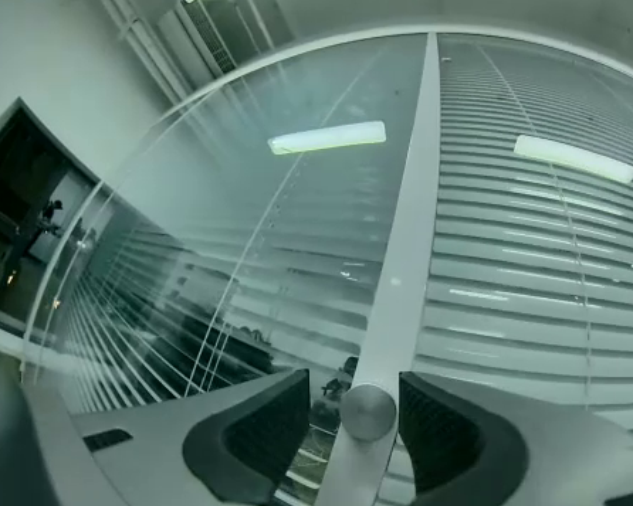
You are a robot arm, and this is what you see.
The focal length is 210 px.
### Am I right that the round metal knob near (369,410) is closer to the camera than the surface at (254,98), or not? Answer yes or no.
yes

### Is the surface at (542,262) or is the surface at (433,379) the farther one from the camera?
the surface at (542,262)

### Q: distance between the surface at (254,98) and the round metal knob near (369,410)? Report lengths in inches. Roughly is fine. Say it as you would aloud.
thirty-three inches

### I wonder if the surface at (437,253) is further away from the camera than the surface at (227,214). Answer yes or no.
no

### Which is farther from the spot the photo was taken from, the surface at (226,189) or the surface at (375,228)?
the surface at (226,189)

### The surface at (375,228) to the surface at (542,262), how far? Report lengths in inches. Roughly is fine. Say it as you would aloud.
six inches

